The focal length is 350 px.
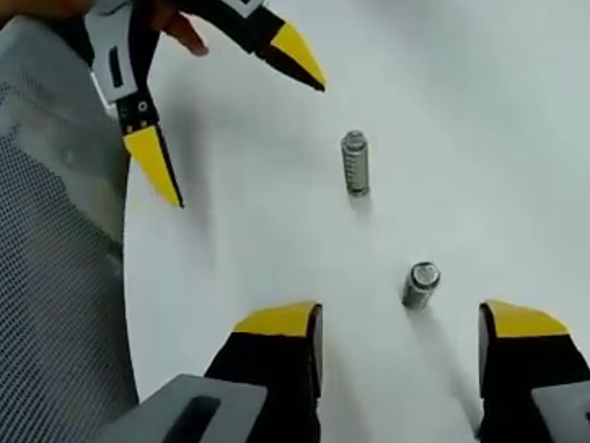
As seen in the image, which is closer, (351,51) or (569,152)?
(569,152)

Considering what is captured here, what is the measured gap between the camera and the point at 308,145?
0.27 meters

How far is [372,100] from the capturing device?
0.913ft

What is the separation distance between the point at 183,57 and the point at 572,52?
0.46 m

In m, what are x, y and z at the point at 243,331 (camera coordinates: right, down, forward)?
(-0.016, 0.032, 0.099)

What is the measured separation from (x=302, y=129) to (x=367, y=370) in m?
0.19

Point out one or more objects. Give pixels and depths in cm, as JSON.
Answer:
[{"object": "spring", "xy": [419, 285], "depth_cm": 15.5}]

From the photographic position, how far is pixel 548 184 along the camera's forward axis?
211 millimetres

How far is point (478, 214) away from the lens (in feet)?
0.70

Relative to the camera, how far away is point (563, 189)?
20.6 centimetres

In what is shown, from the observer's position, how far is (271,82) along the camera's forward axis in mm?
310

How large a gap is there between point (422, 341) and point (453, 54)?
0.28 meters

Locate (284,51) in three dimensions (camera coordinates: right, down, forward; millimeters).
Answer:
(-10, -102, 193)

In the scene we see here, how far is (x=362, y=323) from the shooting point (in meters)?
0.20

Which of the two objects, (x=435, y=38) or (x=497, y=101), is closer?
(x=497, y=101)

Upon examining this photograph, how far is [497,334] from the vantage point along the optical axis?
0.257 ft

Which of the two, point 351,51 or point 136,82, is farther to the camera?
point 351,51

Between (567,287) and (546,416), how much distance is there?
18.8 centimetres
